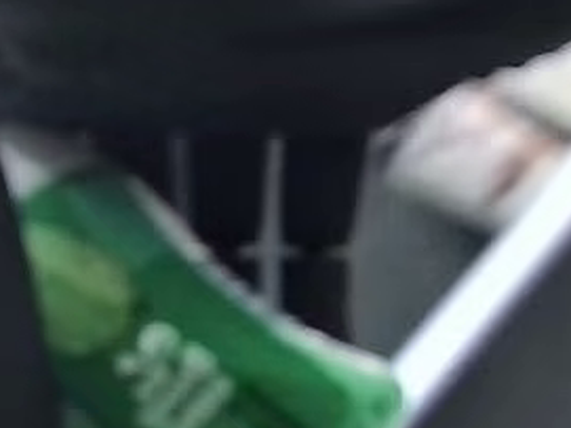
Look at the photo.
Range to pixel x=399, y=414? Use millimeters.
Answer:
Roughly 81 mm.
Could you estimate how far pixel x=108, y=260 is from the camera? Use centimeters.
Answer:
Roughly 8.4 cm.
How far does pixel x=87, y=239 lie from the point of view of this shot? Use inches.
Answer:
Roughly 3.3 in.
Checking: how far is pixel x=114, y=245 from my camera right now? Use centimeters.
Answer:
Roughly 8.5 cm.
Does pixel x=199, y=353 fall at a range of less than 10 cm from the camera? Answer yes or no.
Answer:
Yes.
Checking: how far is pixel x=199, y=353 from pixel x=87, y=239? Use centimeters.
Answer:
Roughly 2.2 cm.
